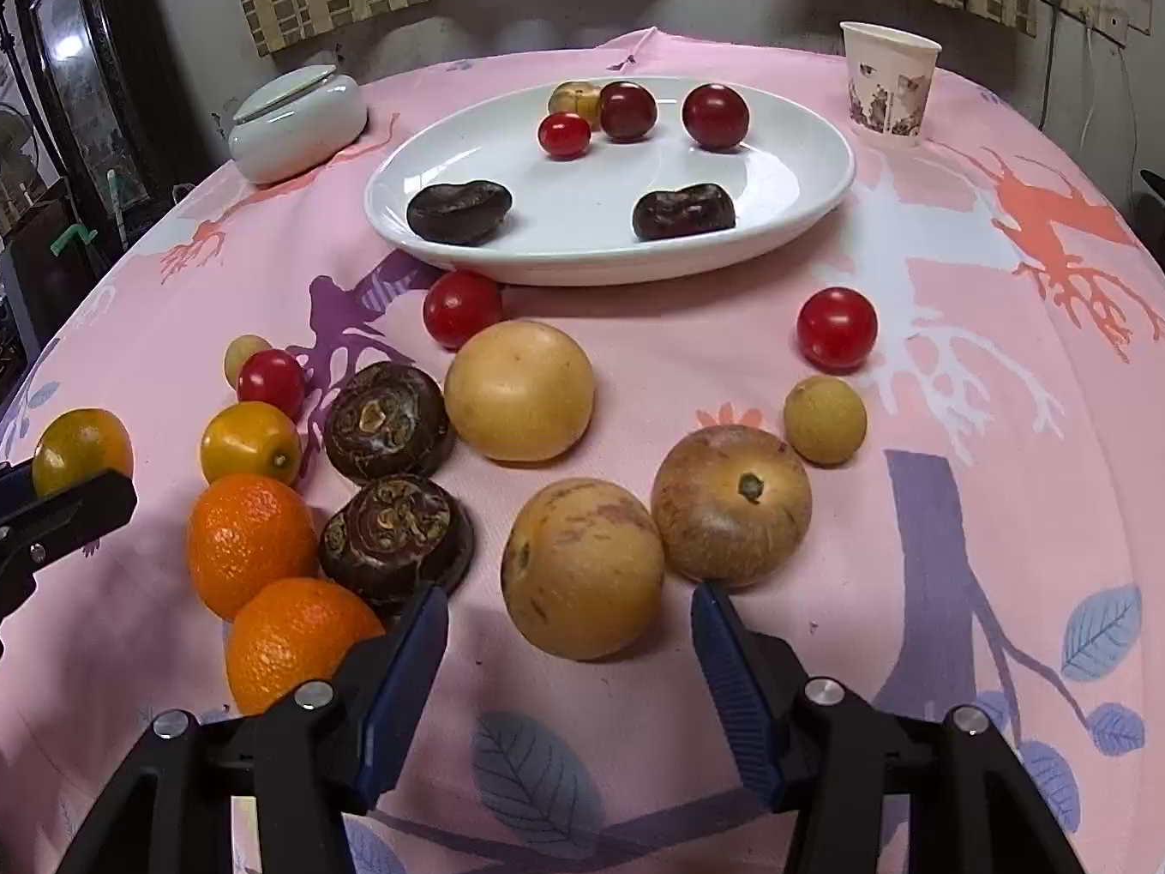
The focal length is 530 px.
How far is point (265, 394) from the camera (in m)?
0.18
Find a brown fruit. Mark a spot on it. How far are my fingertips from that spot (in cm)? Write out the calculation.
Where the fingertips would meet: at (576, 602), depth ≈ 12.9 cm
Brown fruit: at (581, 569), depth ≈ 10.5 cm
Ahead = object depth - fingertip depth = 10.5 - 12.9 = -2.4 cm
Right of the fingertips ≈ 0.1 cm
Down from the fingertips ≈ -1.4 cm
Distance = sqrt(ahead^2 + right^2 + down^2) = sqrt((-2.4)^2 + 0.1^2 + (-1.4)^2) = 2.8 cm
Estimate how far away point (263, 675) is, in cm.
9.5
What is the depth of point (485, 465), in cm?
16.6
